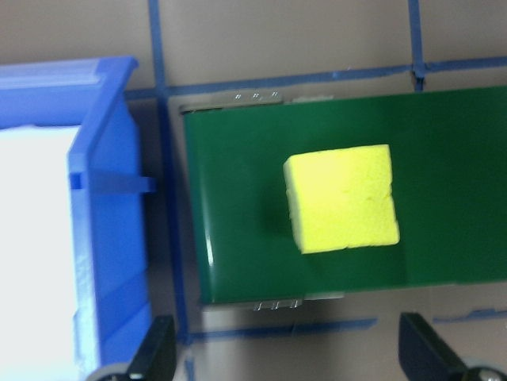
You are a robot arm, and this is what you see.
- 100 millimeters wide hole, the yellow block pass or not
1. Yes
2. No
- 1.
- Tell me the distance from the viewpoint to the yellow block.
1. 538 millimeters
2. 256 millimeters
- 2.
